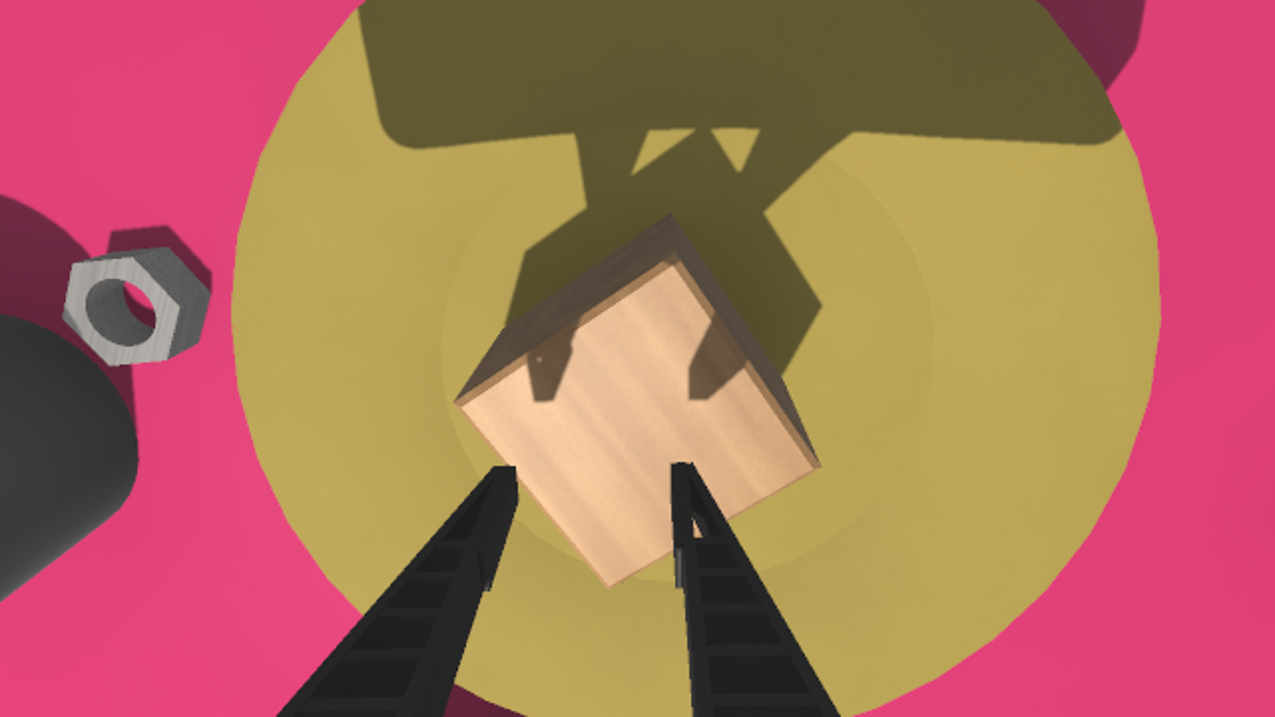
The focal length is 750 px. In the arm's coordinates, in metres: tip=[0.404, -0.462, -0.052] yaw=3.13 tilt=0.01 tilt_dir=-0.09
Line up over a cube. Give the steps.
Cube: at (636, 403)
Spot straight below the gripper: (603, 426)
Offset right in the image ≈ 0.006 m
Offset up in the image ≈ 0.004 m
Image right, in the arm's axes = (cos(yaw), sin(yaw)) = (cos(3.13), sin(3.13)) = (-1.000, 0.012)
Image up, in the arm's axes = (-sin(yaw), cos(yaw)) = (-0.012, -1.000)
Move = offset right × image right + offset up × image up = 0.006 × (-1.000, 0.012) + 0.004 × (-0.012, -1.000) = (-0.006, -0.004) m
Goal = tip + move = (0.404, -0.462) + (-0.006, -0.004) = (0.398, -0.466) m
Length of the move = √((-0.006)² + (-0.004)²) = 0.007 m
Lined up to begin with (within 0.02 m)? 0.007 < 0.02, so yes
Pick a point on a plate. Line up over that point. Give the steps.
Plate: at (835, 228)
Spot straight below the gripper: (603, 426)
Offset right in the image ≈ 0.053 m
Offset up in the image ≈ 0.028 m
Image right, in the arm's axes = (cos(yaw), sin(yaw)) = (cos(3.13), sin(3.13)) = (-1.000, 0.012)
Image up, in the arm's axes = (-sin(yaw), cos(yaw)) = (-0.012, -1.000)
Move = offset right × image right + offset up × image up = 0.053 × (-1.000, 0.012) + 0.028 × (-0.012, -1.000) = (-0.053, -0.027) m
Goal = tip + move = (0.404, -0.462) + (-0.053, -0.027) = (0.351, -0.489) m
Length of the move = √((-0.053)² + (-0.027)²) = 0.059 m
Lined up to begin with (within 0.02 m)? 0.059 ≥ 0.02, so no
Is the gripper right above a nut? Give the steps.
Nut: at (116, 321)
Spot straight below the gripper: (603, 426)
Offset right in the image ≈ -0.126 m
Offset up in the image ≈ 0.008 m
Image right, in the arm's axes = (cos(yaw), sin(yaw)) = (cos(3.13), sin(3.13)) = (-1.000, 0.012)
Image up, in the arm's axes = (-sin(yaw), cos(yaw)) = (-0.012, -1.000)
Move = offset right × image right + offset up × image up = -0.126 × (-1.000, 0.012) + 0.008 × (-0.012, -1.000) = (0.126, -0.010) m
Goal = tip + move = (0.404, -0.462) + (0.126, -0.010) = (0.530, -0.472) m
Length of the move = √(0.126² + (-0.010)²) = 0.126 m
Lined up (within 0.02 m)? 0.126 ≥ 0.02, so no
